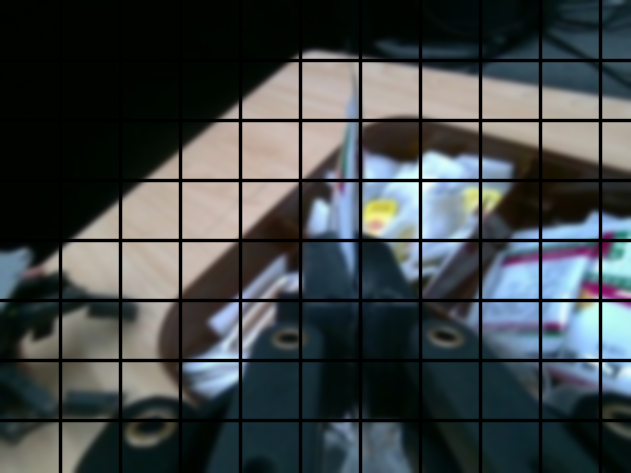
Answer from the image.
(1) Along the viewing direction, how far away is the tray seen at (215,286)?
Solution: ~0.291 metres
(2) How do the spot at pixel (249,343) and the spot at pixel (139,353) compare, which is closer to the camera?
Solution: the spot at pixel (249,343)
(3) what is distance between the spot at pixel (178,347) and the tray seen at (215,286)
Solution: ~0.046 metres
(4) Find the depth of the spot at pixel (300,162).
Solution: ~0.440 metres
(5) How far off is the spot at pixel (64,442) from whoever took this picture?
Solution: ~0.312 metres
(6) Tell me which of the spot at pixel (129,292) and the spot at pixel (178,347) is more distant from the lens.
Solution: the spot at pixel (129,292)
